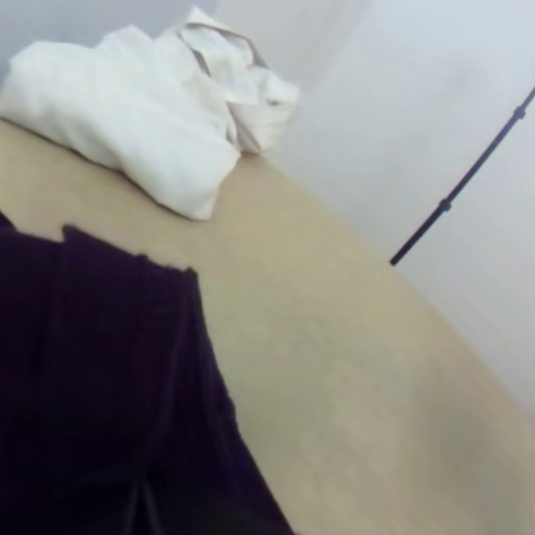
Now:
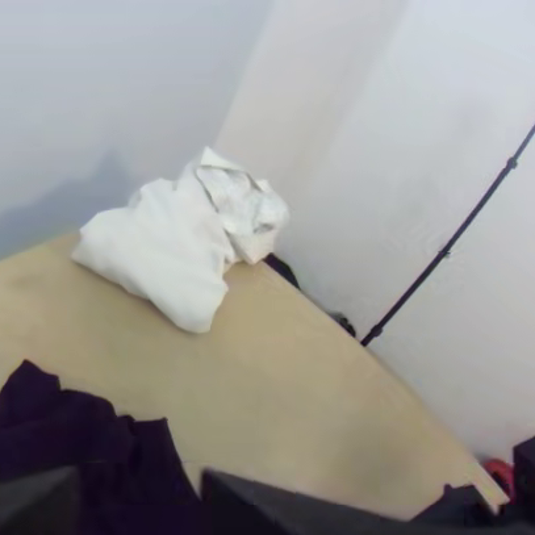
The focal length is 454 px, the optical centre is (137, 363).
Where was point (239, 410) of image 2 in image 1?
[274, 338]
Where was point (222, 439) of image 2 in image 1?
[257, 376]
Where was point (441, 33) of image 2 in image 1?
out of view
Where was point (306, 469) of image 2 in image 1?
[384, 439]
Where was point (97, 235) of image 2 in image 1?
[34, 65]
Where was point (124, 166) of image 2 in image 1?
hidden
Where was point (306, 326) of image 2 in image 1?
[336, 240]
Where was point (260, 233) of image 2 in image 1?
[270, 107]
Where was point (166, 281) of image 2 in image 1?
[144, 130]
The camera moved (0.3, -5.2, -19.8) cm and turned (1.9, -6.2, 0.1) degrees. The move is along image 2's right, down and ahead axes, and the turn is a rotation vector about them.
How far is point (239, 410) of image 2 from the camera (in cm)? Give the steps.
Match in image 1: (274, 338)
Lens distortion: small
Without the rotation = (274, 338) rotated by (-1.9, 6.2, -0.1) degrees = (329, 352)
Disparity in x = 329 − 239 = 90 px
Pixels from centre = 329 − 137 = 192 px
Depth = (focal length × move right − pixels from centre × move ahead) / disparity = (454 × 0.3 − 192 × (-19.8)) / 90 = (136.2 − (-3801.6)) / 90 = 3937.8 / 90 = 43.8 cm
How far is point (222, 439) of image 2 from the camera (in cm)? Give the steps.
Match in image 1: (257, 376)
Lens distortion: small
Without the rotation = (257, 376) rotated by (-1.9, 6.2, -0.1) degrees = (312, 392)
Disparity in x = 312 − 222 = 90 px
Pixels from centre = 312 − 137 = 175 px
Depth = (focal length × move right − pixels from centre × move ahead) / disparity = (454 × 0.3 − 175 × (-19.8)) / 90 = (136.2 − (-3465)) / 90 = 3601.2 / 90 = 40.0 cm
